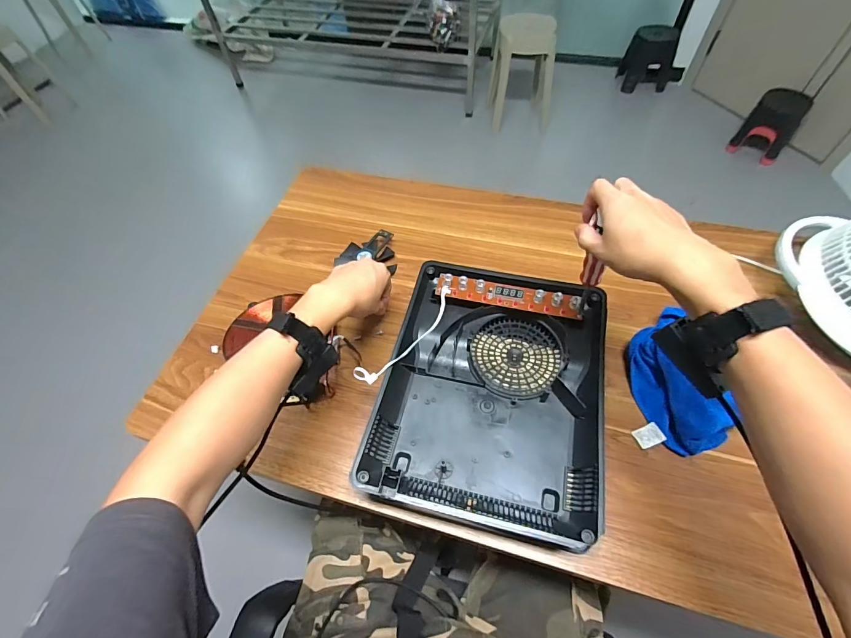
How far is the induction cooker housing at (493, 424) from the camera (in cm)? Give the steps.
Edge pixels: (482, 268), (482, 528)
Physical span ≈ 34.2 cm
Span in the image = 528 - 268 = 260 px
Focal length ≈ 400 px
Depth = focal length * physical span / span in the image = 400 * 34.2 / 260 = 52.6 cm
